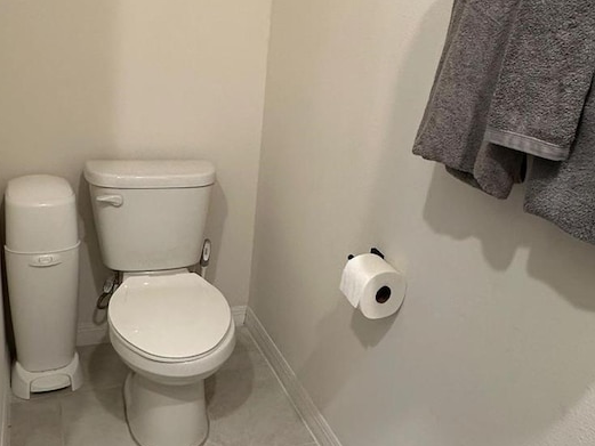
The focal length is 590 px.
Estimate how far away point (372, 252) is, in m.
1.446
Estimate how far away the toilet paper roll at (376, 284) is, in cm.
143.9
